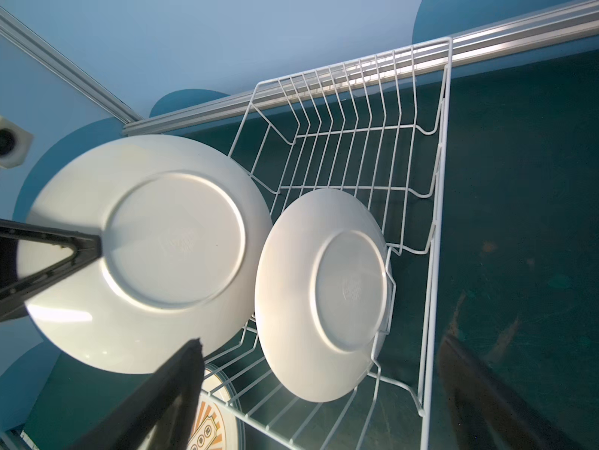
Question: Give me the range from the camera to the surface at (463, 146).
a) 554mm b) 355mm c) 227mm
Answer: b)

Question: Please estimate how far the surface at (224, 29) lies from the surface at (327, 211).
a) 597mm b) 423mm
Answer: b)

Question: What margin of depth does the surface at (487, 175) have over the surface at (327, 211)?
a) 134mm b) 79mm
Answer: b)

Question: The surface at (224, 29) nearer to the lens than the surface at (471, 43)?
a) Yes b) No
Answer: b)

Question: Compute the depth difference, the surface at (60, 32) minus the surface at (504, 111).
a) 224mm b) 343mm
Answer: a)

Question: Give the 3D distance separating the surface at (504, 111) and the surface at (487, 175).
a) 106mm b) 201mm
Answer: a)

